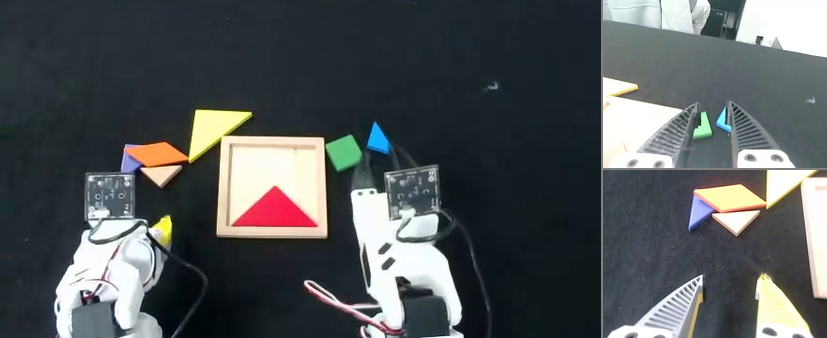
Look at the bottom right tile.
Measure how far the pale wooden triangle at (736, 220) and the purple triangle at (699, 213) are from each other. 3.8cm.
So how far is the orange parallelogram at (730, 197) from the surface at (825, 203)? 9.4cm.
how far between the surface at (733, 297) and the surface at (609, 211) 17.2cm.
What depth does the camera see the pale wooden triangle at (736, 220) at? 16.6cm.
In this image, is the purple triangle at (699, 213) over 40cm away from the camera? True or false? False.
